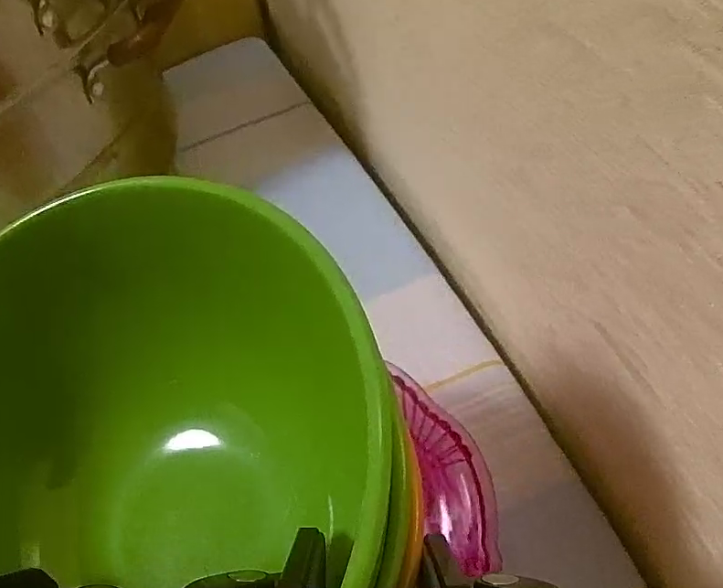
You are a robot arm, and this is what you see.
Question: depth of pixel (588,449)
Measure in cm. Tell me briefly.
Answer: Roughly 29.8 centimetres from the viewpoint.

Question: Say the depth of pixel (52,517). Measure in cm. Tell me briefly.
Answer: Close to 17.2 centimetres.

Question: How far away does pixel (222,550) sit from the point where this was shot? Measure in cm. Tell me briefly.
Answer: It's roughly 16.7 centimetres from the lens.

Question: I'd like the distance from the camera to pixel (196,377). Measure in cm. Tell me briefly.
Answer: Maybe 18.1 centimetres.

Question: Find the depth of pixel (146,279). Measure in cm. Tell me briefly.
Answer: Maybe 17.0 centimetres.

